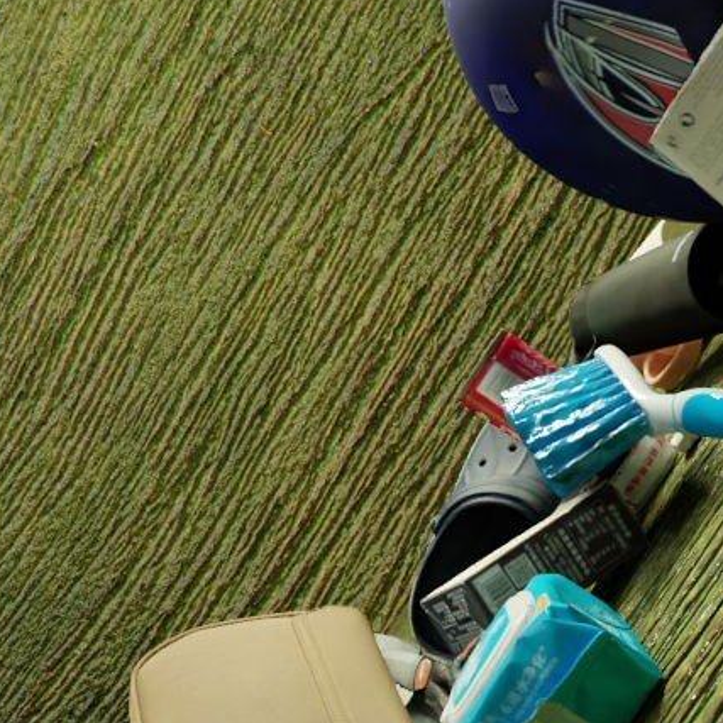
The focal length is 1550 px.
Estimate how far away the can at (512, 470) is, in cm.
95.8
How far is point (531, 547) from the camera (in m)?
0.86
